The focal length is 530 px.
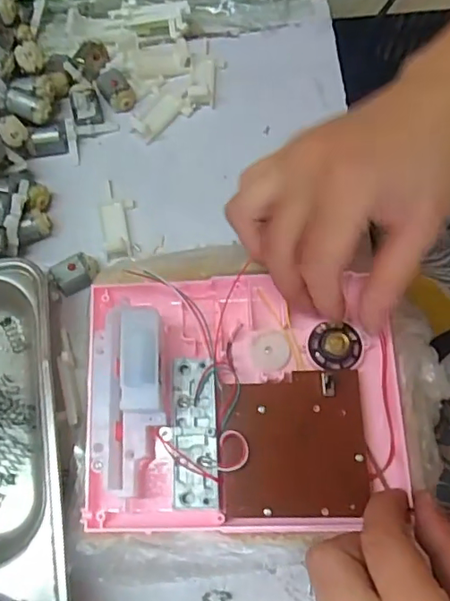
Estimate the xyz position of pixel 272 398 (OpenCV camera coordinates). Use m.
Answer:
(0.024, 0.052, 0.284)

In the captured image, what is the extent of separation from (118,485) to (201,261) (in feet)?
0.43

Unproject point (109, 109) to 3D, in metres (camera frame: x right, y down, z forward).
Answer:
(-0.083, -0.136, 0.380)

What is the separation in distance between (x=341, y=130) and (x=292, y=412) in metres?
0.14

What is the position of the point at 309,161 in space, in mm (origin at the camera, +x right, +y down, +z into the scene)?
(38, -65, 256)

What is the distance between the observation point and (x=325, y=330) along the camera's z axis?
11.70 inches

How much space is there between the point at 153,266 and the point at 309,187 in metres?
0.10

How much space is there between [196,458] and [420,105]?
0.662ft

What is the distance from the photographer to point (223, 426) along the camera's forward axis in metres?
0.28

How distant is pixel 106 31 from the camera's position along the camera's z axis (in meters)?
0.40

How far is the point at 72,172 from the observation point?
371 mm

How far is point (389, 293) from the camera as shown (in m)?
0.26

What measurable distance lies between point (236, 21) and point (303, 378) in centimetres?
27.9

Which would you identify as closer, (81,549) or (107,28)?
(81,549)

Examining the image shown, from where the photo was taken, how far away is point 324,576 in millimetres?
232

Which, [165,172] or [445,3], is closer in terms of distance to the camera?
[165,172]

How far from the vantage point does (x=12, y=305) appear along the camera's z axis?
0.33m

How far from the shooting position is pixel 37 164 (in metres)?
0.37

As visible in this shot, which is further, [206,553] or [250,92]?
[250,92]

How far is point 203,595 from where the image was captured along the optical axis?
28.5 centimetres

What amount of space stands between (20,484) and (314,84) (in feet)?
1.09

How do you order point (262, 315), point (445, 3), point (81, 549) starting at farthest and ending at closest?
point (445, 3)
point (262, 315)
point (81, 549)

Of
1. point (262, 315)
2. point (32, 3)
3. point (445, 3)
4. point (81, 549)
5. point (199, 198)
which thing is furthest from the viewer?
point (445, 3)
